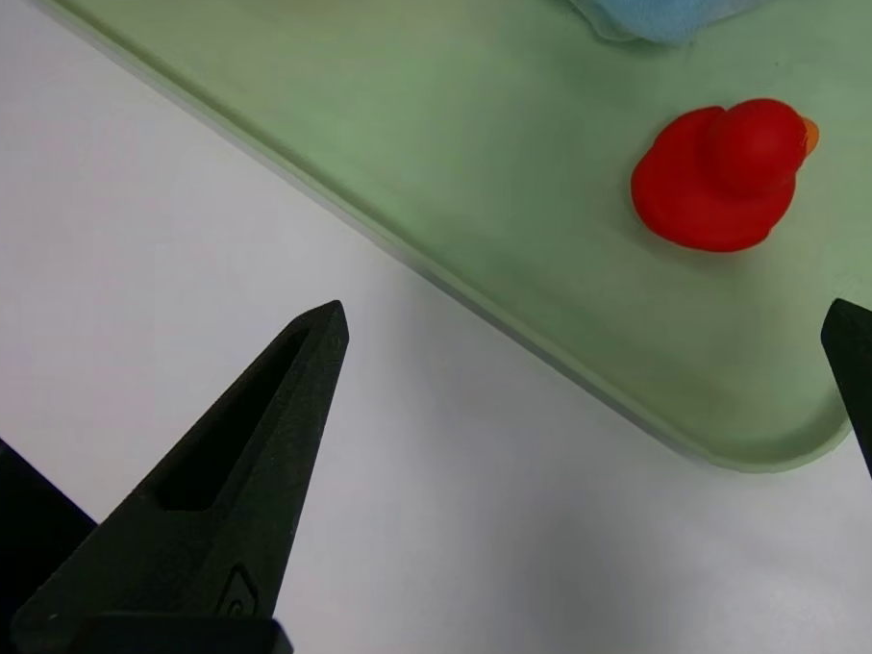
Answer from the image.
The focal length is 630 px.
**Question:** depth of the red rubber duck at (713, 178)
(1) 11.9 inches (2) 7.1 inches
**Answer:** 2

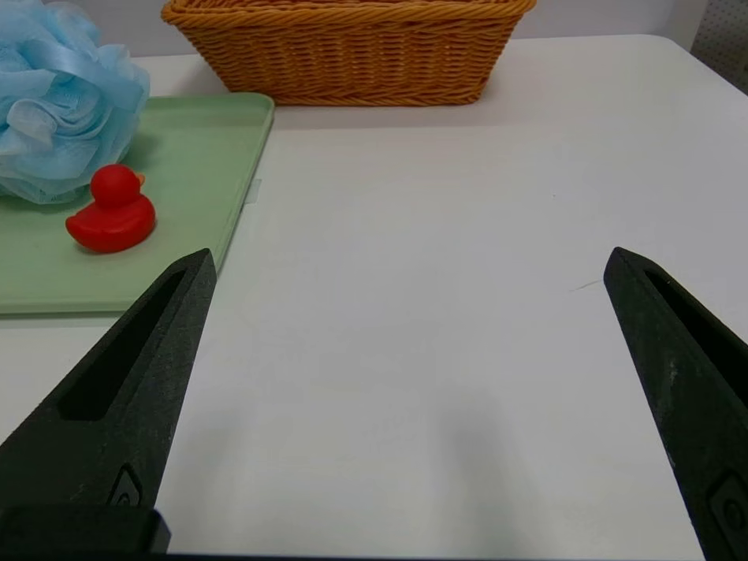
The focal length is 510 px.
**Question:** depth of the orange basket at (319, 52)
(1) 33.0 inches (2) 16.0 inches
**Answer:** 2

